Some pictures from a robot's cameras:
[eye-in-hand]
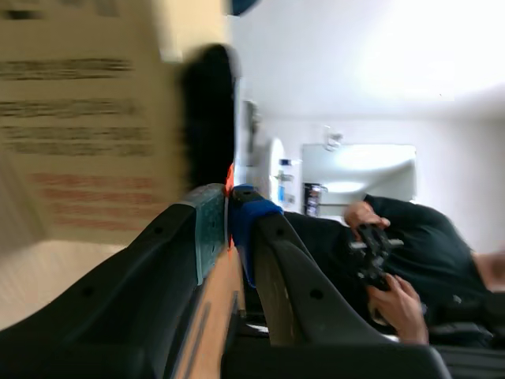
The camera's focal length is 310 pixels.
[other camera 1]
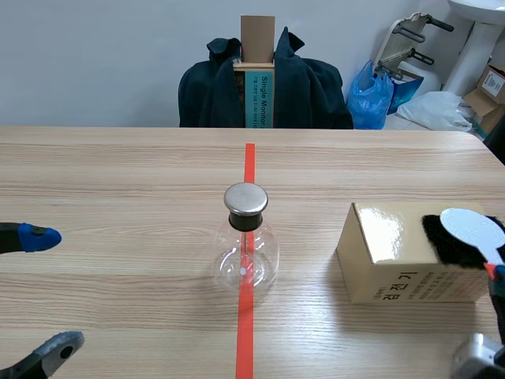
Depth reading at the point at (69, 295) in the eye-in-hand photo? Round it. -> Around 6 cm.
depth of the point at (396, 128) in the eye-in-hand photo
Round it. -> Around 241 cm.
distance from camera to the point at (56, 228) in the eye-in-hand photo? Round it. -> Around 18 cm.
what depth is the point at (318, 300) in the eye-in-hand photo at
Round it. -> Around 6 cm.
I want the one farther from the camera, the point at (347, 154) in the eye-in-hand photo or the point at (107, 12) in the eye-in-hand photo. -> The point at (347, 154) in the eye-in-hand photo.
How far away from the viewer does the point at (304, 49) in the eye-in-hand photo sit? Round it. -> Around 166 cm.
